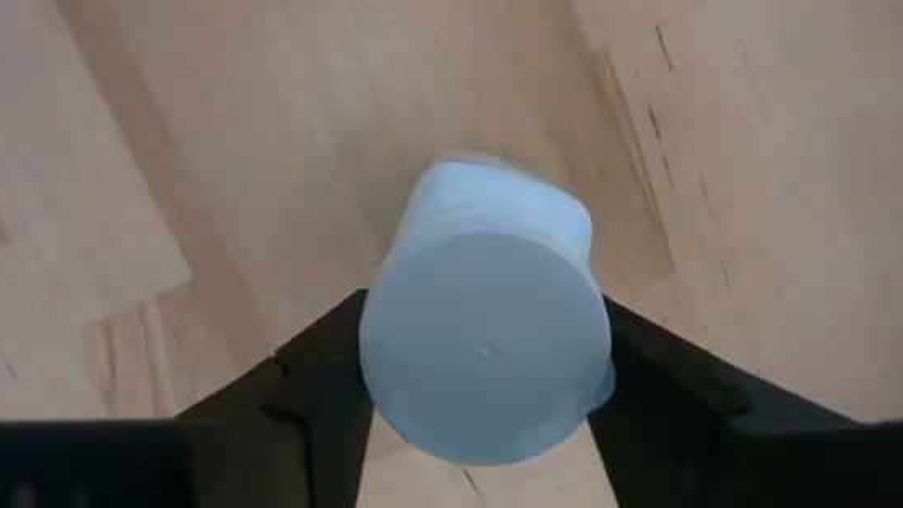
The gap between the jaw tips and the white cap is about 3.1 cm.
